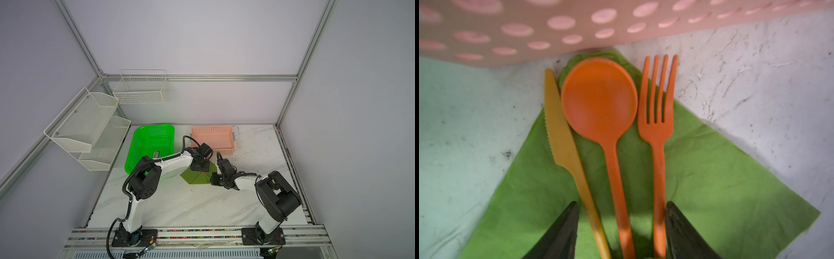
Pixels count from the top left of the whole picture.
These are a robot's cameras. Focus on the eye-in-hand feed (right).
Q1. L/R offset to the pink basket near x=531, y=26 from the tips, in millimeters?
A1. 29 millimeters to the left

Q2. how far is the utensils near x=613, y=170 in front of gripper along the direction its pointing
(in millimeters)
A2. about 8 millimeters

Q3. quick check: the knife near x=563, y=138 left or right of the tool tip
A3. left

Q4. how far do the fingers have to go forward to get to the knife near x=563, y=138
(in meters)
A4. about 0.015 meters

